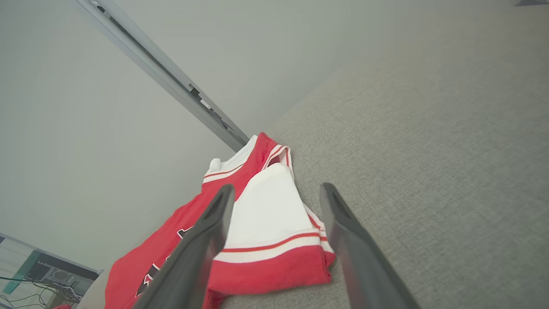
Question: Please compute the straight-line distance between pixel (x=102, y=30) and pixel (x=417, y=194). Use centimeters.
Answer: 70.7cm

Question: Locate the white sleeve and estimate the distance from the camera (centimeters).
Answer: (x=269, y=210), 22.3cm

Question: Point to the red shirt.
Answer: (x=266, y=274)

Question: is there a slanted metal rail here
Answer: yes

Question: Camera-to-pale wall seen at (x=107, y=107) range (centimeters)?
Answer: 60.1cm

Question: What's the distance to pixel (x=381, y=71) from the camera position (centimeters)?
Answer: 30.7cm

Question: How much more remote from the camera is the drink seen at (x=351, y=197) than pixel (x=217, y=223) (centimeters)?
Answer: I don't see any drink in this image.

